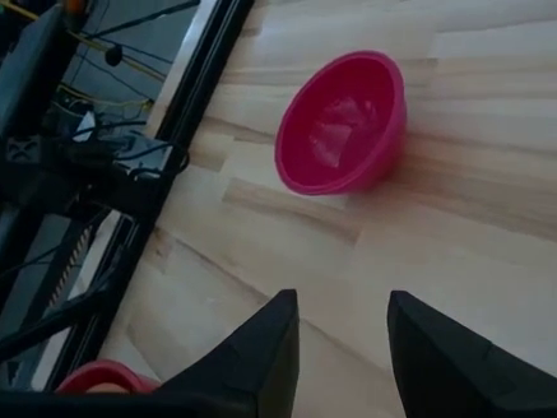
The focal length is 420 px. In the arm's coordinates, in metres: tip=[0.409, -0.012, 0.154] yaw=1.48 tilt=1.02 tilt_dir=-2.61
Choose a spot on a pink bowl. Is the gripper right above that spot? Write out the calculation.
Pink bowl: pixel (342, 131)
Going straight down, the gripper lands at: (536, 353)
Offset right in the image ≈ -0.106 m
Offset up in the image ≈ 0.181 m
Image right, in the arm's axes = (cos(yaw), sin(yaw)) = (cos(1.48), sin(1.48)) = (0.091, 0.996)
Image up, in the arm's axes = (-sin(yaw), cos(yaw)) = (-0.996, 0.091)
Move = offset right × image right + offset up × image up = -0.106 × (0.091, 0.996) + 0.181 × (-0.996, 0.091) = (-0.190, -0.089) m
New position = tip + move = (0.409, -0.012) + (-0.190, -0.089) = (0.219, -0.101) m
Distance to move = √((-0.190)² + (-0.089)²) = 0.210 m
Lined up (within 0.02 m)? 0.210 ≥ 0.02, so no
